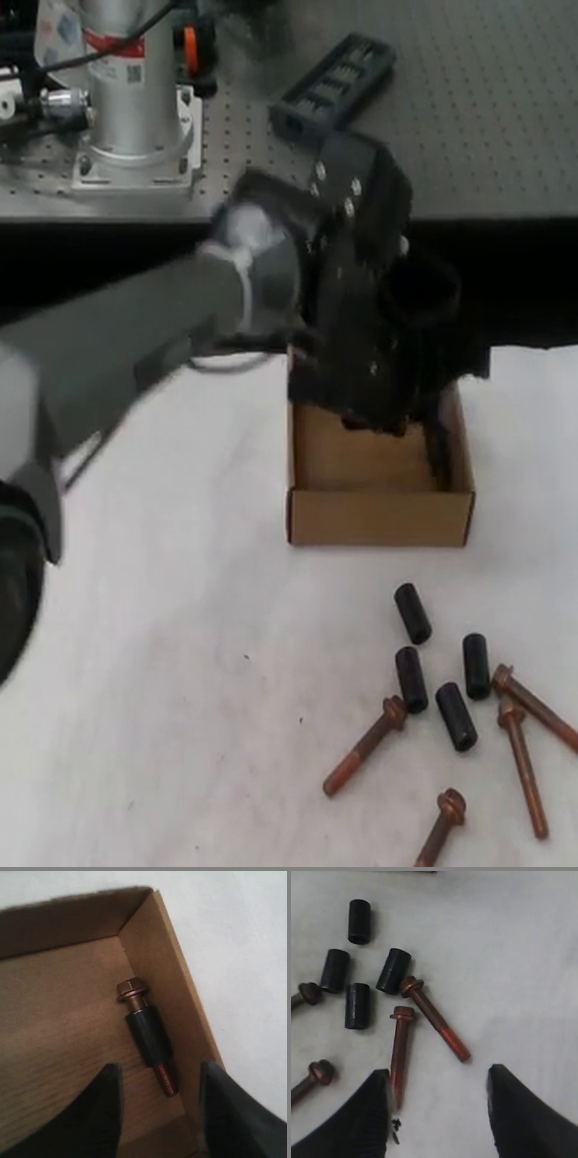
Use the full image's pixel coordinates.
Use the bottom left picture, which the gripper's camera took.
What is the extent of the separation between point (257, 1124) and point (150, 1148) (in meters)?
0.117

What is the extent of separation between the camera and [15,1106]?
151mm

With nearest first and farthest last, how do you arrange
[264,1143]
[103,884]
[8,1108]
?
[264,1143]
[8,1108]
[103,884]

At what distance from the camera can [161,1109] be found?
0.183m

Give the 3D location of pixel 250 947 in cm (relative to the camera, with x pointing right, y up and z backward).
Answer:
(8.5, 5.3, -22.9)

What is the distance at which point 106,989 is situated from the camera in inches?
7.11

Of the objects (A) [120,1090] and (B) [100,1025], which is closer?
(A) [120,1090]

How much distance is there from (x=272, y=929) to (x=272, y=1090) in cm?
13.1

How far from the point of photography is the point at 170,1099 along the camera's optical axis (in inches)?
7.35

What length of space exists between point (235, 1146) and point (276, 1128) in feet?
0.036

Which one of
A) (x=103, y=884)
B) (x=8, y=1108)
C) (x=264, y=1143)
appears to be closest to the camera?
(x=264, y=1143)

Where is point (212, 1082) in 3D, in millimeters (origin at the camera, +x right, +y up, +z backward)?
(23, -22, -97)

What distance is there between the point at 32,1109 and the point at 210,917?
0.173 m

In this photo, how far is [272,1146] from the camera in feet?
0.207

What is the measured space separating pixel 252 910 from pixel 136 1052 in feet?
0.505

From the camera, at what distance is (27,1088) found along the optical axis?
0.155 meters

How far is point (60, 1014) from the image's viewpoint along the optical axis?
0.167 m

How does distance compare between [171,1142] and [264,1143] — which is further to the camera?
[171,1142]

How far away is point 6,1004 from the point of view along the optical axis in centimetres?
15.7

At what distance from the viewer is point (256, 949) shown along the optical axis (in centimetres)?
23.1

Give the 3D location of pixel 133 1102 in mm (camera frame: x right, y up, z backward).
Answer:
(-6, -52, -177)

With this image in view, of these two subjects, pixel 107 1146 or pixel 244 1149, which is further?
pixel 107 1146

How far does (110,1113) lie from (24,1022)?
8.6cm
